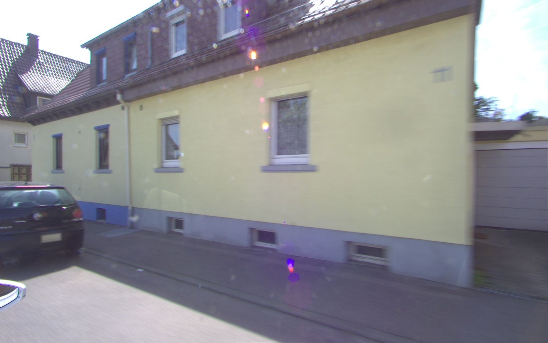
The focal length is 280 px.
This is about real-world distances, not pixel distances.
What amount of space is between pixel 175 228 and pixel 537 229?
8946mm

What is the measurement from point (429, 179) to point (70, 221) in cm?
620

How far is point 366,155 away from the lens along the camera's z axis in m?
4.38

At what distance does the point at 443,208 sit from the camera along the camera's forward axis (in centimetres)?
382

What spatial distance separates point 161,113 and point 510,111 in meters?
9.49

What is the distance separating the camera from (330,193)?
15.5 ft

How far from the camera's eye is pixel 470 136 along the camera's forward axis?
3.64 metres

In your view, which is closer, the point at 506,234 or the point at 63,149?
the point at 506,234

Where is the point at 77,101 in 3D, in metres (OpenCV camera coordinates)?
(-6.43, -2.34, 9.15)

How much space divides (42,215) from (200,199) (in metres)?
2.83

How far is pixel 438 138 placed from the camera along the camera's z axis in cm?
385

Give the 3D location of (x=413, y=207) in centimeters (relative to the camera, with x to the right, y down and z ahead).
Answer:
(200, 42, 401)

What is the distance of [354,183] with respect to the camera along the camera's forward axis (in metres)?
4.50

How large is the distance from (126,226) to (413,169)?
7652mm

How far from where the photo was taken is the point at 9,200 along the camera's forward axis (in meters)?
4.76

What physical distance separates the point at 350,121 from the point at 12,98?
22878 millimetres

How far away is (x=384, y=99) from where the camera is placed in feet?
13.9

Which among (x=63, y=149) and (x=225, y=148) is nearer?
(x=225, y=148)

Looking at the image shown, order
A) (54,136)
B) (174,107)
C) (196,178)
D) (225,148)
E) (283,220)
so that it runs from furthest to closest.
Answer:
(54,136)
(174,107)
(196,178)
(225,148)
(283,220)

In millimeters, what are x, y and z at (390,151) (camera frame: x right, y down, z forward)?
(1738, -362, 4188)

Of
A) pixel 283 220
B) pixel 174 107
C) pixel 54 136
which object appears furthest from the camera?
pixel 54 136

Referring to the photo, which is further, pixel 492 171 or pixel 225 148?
pixel 492 171

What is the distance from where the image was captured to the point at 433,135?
389cm
